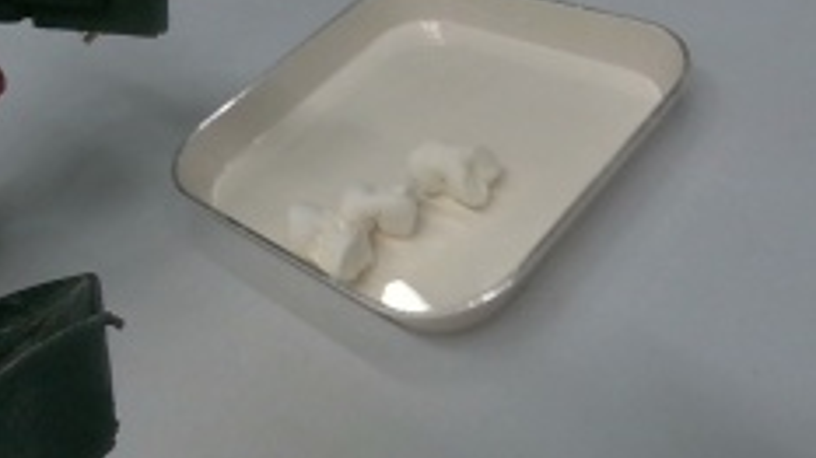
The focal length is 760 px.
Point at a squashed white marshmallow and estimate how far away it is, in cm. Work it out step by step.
Location: (450, 169)
Edges: (411, 161), (496, 182)
Apparent size = √((496 − 411)² + (182 − 161)²) = 88 px
Physical size ≈ 3.0 cm
Depth = focal length × physical size ÷ apparent size = 760 × 3.0 ÷ 88 = 25.9 cm
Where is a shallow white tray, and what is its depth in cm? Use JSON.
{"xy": [450, 61], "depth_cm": 31.7}
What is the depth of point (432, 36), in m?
0.33
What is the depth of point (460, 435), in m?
0.20
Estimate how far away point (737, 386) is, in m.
0.20
